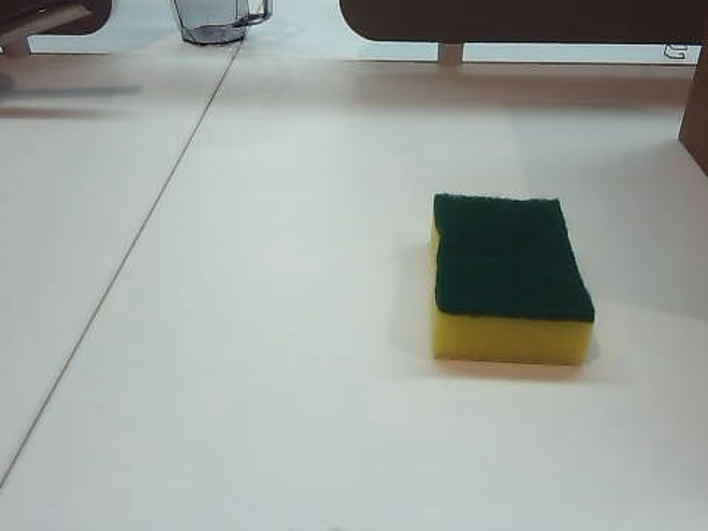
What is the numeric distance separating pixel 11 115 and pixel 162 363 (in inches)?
13.33

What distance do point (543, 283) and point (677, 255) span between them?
0.119 meters

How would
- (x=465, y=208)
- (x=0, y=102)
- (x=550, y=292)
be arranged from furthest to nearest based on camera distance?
(x=0, y=102) → (x=465, y=208) → (x=550, y=292)

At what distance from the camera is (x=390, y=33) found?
61.9cm

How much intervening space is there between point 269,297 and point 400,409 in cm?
10.2

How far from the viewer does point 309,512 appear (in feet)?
0.792

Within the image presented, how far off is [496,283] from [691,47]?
0.486m

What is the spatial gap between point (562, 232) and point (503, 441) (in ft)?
0.418

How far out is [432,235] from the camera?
0.372 metres

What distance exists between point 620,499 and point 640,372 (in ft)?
0.245

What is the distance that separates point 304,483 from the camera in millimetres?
252

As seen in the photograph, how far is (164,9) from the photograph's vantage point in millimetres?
797

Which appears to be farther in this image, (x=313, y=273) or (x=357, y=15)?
(x=357, y=15)

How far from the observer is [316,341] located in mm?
319

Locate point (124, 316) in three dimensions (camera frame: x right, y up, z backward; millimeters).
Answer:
(-114, -25, -337)

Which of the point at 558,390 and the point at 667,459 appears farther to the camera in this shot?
the point at 558,390

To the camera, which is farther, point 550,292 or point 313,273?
point 313,273

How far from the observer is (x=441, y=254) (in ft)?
1.080

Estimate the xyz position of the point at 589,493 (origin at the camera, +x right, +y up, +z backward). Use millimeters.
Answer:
(89, -86, -246)

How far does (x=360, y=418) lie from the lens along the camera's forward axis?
27.9cm

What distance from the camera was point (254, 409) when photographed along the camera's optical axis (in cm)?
28.4

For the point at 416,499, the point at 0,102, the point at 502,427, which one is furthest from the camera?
the point at 0,102

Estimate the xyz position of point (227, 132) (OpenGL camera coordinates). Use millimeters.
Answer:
(-95, 101, -519)
